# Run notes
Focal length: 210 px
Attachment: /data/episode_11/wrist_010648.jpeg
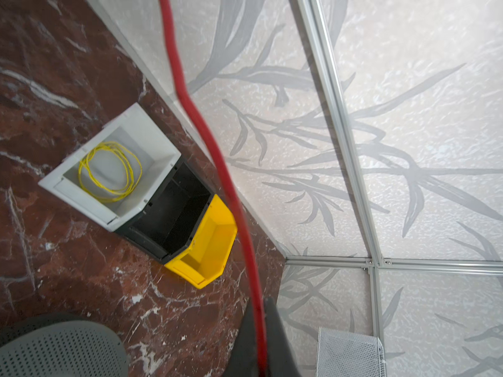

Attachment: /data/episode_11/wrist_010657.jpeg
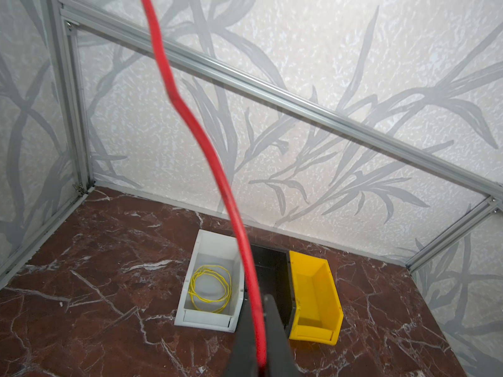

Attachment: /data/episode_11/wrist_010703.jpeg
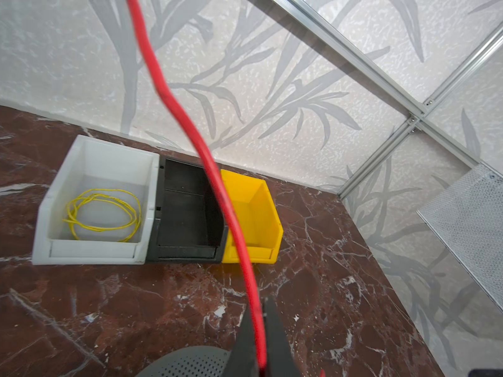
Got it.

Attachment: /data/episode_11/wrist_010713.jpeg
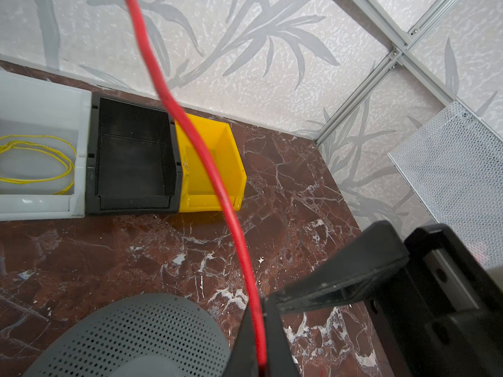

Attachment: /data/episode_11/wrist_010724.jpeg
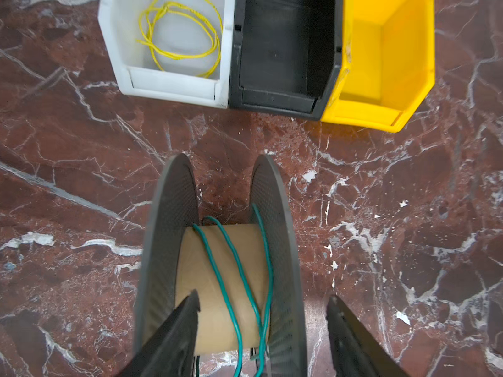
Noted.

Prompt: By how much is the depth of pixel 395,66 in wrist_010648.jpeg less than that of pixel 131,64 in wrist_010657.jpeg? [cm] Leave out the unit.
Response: 9.5

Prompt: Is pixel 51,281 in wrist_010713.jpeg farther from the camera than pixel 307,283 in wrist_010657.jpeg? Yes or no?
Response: No

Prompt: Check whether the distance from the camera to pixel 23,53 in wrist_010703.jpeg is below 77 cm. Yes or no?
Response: Yes

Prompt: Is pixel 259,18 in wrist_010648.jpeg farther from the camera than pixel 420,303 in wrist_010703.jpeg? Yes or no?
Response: No

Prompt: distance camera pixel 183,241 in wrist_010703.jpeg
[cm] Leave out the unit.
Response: 40.4

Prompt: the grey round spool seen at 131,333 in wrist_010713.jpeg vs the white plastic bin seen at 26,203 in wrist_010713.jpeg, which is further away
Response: white plastic bin

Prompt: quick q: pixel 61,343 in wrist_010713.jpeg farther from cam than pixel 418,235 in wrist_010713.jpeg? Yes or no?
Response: Yes

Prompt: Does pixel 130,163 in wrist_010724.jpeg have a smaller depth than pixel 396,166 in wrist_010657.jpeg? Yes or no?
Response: Yes

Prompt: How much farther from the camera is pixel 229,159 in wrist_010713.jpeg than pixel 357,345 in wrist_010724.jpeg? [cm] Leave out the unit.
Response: 39.4

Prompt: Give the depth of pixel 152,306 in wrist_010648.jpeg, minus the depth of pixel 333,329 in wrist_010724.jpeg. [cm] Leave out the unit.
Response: 37.4

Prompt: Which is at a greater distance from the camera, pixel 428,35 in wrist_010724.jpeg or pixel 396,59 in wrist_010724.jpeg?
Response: pixel 396,59 in wrist_010724.jpeg

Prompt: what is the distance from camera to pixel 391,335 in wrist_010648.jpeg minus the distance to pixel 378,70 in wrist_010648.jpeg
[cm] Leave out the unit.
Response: 28.4

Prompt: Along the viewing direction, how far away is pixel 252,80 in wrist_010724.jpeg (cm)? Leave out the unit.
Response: 29.3

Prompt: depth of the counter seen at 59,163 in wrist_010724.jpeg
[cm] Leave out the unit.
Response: 26.2

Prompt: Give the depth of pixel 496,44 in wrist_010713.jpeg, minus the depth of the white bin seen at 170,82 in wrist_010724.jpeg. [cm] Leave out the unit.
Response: 23.3

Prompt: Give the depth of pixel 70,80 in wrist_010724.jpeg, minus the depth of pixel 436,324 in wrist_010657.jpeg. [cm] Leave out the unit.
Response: -38.6

